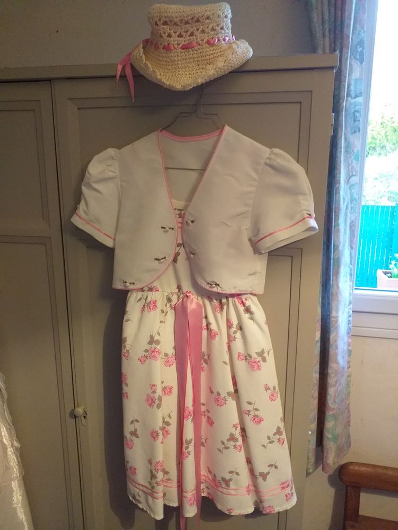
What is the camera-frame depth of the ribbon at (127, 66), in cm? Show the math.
Opposite edges: (147, 39), (132, 100)
True size across the view ≈ 14.4 cm
Apparent size = √((147 − 132)² + (100 − 39)²) = 63 px
Focal length ≈ 410 px
Distance = focal length × true size / apparent size = 410 × 14.4 / 63 = 93.7 cm
